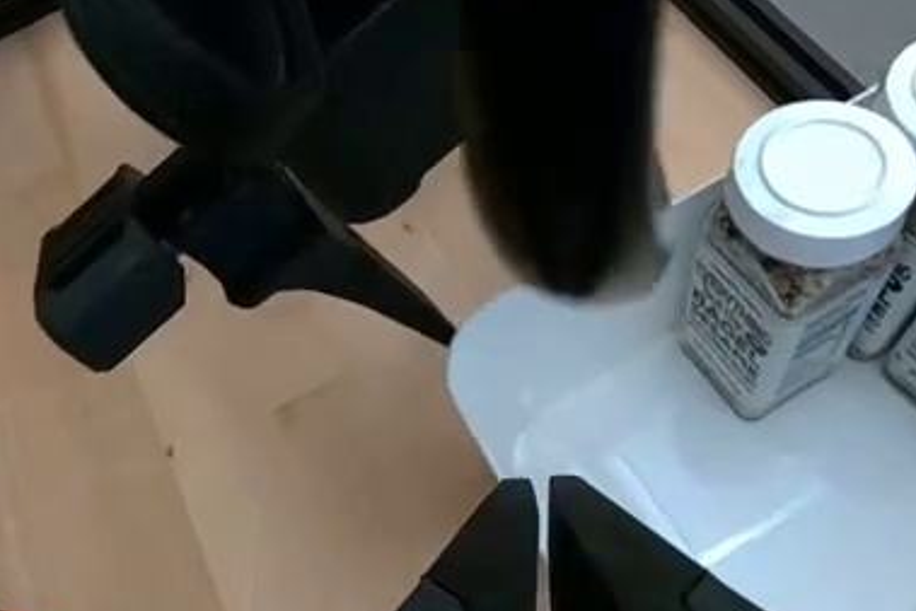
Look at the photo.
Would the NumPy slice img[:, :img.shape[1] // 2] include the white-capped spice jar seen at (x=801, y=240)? no
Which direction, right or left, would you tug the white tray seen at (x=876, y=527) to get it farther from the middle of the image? right
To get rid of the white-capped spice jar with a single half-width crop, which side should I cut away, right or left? right
